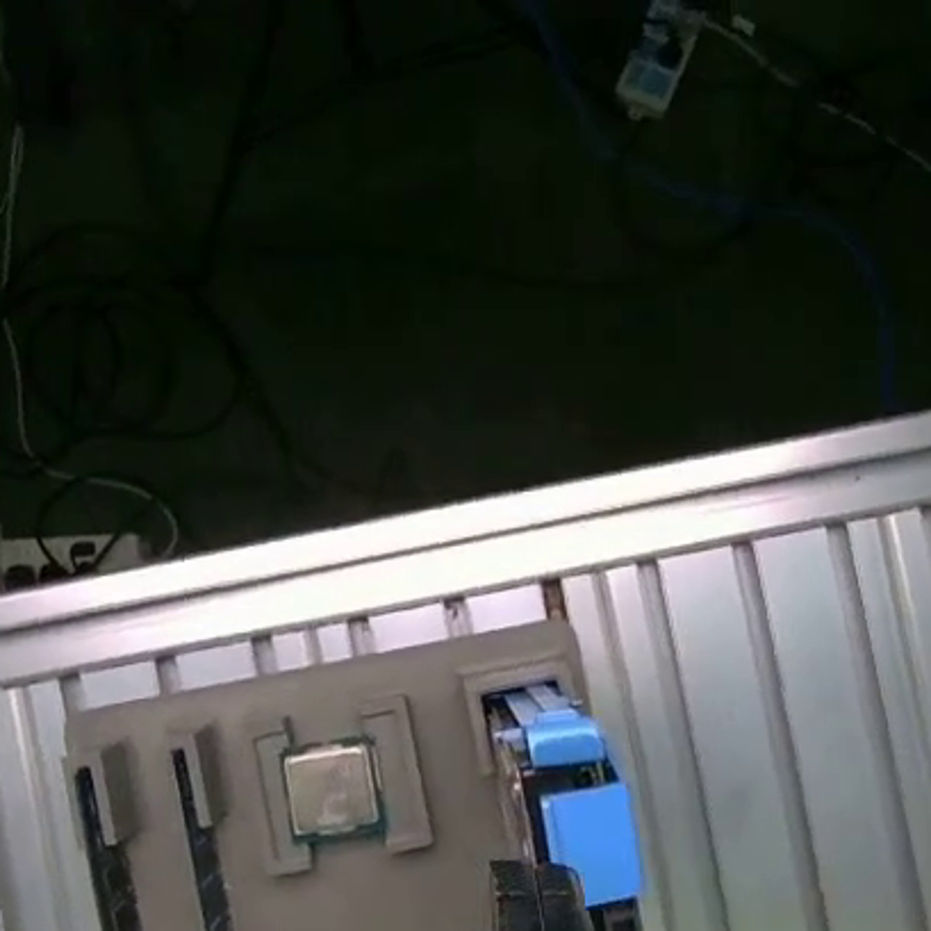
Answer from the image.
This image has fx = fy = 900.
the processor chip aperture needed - 3 centimeters
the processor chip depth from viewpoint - 34 centimeters
